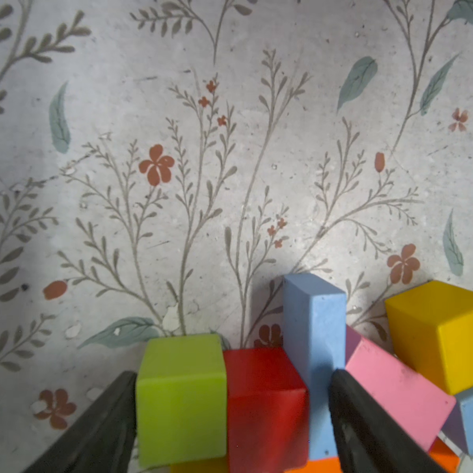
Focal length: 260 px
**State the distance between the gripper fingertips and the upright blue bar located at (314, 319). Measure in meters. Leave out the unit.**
0.034

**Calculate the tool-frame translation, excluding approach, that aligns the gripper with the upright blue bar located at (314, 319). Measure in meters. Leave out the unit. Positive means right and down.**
0.026, -0.022

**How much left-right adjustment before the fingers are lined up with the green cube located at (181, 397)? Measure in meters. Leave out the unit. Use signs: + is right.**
-0.018

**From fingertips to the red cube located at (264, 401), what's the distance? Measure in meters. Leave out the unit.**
0.011

